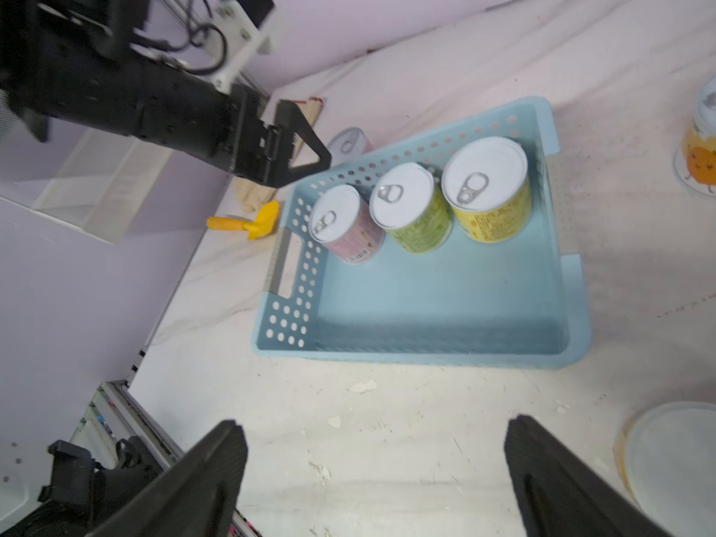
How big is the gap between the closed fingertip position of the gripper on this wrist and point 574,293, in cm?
15.6

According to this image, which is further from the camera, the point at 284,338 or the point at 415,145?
the point at 284,338

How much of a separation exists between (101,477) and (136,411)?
0.552 feet

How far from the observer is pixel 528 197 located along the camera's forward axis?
27.2cm

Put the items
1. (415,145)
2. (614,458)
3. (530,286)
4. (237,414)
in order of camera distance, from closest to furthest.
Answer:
(614,458) < (530,286) < (415,145) < (237,414)

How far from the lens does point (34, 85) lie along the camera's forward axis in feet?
0.59

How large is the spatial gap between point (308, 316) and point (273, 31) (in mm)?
276

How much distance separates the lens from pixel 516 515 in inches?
8.73

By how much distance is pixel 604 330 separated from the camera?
230 mm

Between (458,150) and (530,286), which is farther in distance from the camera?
(458,150)

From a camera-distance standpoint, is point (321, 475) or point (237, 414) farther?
point (237, 414)

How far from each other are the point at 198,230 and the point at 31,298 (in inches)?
11.84

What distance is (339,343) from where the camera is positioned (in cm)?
36.5

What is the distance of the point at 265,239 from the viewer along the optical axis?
1.762 ft

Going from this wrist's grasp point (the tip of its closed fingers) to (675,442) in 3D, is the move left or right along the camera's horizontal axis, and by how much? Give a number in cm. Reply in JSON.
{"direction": "right", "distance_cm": 15.1}

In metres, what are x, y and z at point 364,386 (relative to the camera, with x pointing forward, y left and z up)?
(0.328, -0.008, -0.119)

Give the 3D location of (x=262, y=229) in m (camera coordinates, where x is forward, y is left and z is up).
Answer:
(0.541, 0.168, 0.065)

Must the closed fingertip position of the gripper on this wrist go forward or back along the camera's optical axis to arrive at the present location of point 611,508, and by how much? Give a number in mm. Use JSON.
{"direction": "back", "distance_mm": 38}

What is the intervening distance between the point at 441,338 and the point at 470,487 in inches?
4.53

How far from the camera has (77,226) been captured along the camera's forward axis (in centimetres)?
47.9

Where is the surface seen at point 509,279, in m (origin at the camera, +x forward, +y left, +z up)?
(0.283, -0.145, -0.009)

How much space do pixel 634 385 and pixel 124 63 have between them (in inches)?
16.05

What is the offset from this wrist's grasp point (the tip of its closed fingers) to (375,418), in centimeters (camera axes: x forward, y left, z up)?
(21.3, -1.3, -9.3)

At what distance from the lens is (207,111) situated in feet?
0.79

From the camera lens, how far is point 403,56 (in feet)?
1.70

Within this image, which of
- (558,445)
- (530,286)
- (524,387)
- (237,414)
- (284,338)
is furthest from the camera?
(237,414)

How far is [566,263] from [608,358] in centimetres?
9.6
